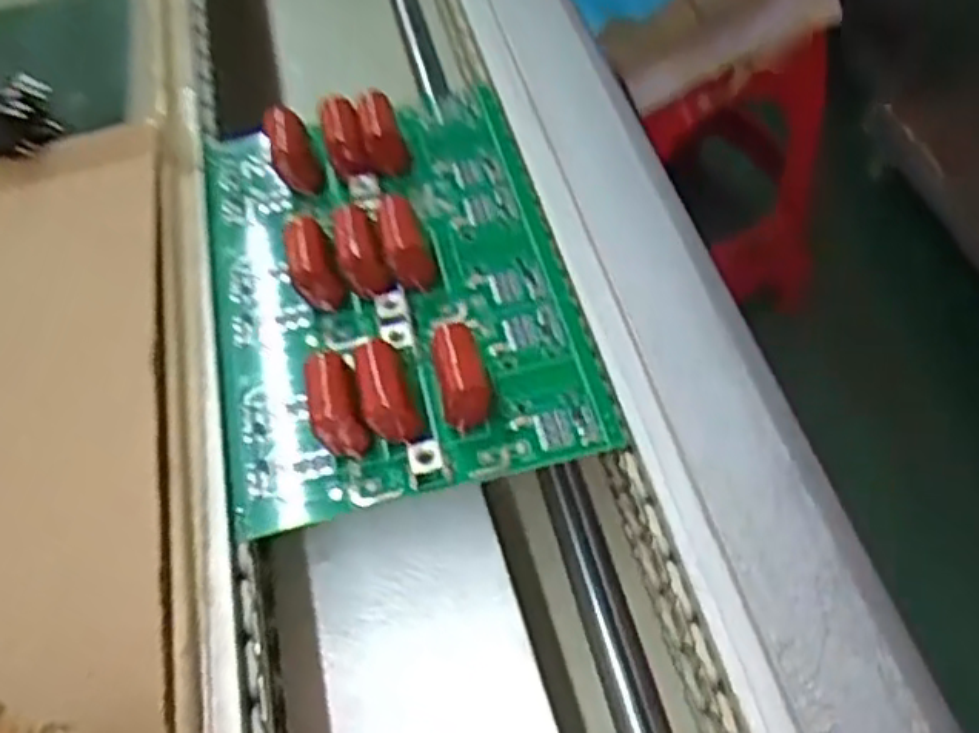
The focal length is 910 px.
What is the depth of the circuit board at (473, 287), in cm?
32.7
